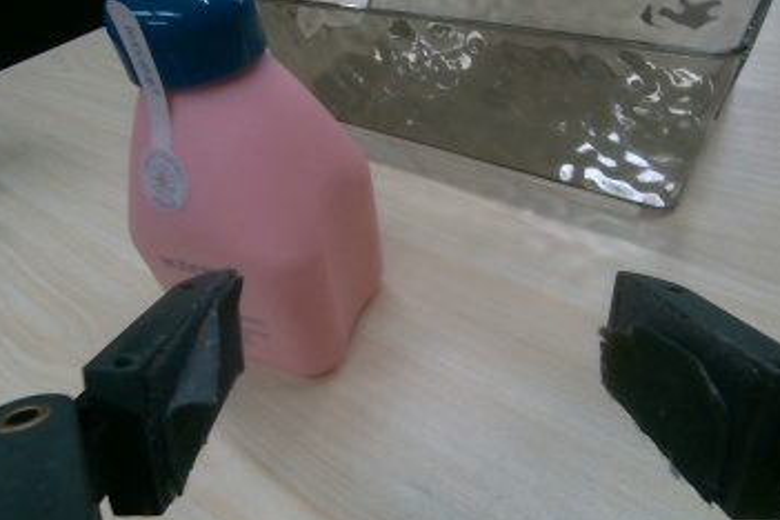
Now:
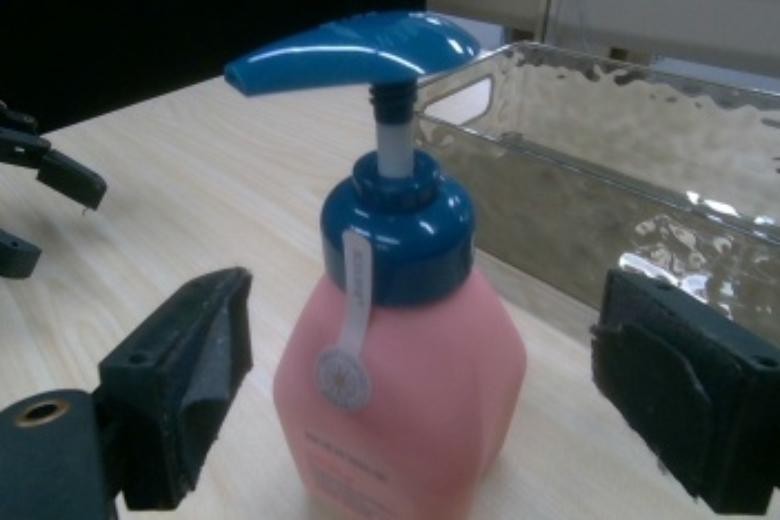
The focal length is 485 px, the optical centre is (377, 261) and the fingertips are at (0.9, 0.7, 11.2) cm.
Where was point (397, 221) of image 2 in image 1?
out of view
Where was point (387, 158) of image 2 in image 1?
out of view
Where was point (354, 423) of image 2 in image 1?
[185, 220]
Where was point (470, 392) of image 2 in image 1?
[286, 174]
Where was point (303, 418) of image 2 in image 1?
[154, 242]
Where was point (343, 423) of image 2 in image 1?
[178, 225]
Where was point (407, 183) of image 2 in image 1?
out of view
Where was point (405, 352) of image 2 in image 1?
[210, 136]
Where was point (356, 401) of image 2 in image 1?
[180, 195]
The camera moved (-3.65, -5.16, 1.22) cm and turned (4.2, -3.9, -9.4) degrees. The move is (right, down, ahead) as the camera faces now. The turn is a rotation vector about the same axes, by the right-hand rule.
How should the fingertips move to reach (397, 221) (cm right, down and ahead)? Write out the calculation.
Same point in image 1: out of view, so can't triangulate
Depth: about 10.7 cm
Right of the camera = (x - centre x) * depth / focal length = (397 - 377) * 10.7 / 485 = 0.4 cm
Down from the camera = (y - centre y) * depth / focal length = (221 - 261) * 10.7 / 485 = -0.9 cm
From the fingertips = (right, down, depth) - fingertips = (0.4, -0.9, 10.7) - (0.9, 0.7, 11.2) = (-0.5, -1.6, -0.5) cm
Is that point where the fingertips would close? maybe
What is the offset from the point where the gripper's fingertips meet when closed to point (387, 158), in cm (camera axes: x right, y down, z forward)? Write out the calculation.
Same point in image 1: out of view, so can't triangulate
Depth: about 10.5 cm
Right of the camera = (x - centre x) * depth / focal length = (387 - 377) * 10.5 / 485 = 0.2 cm
Down from the camera = (y - centre y) * depth / focal length = (158 - 261) * 10.5 / 485 = -2.2 cm
From the fingertips = (right, down, depth) - fingertips = (0.2, -2.2, 10.5) - (0.9, 0.7, 11.2) = (-0.7, -2.9, -0.7) cm
Is that point where the fingertips would close? no
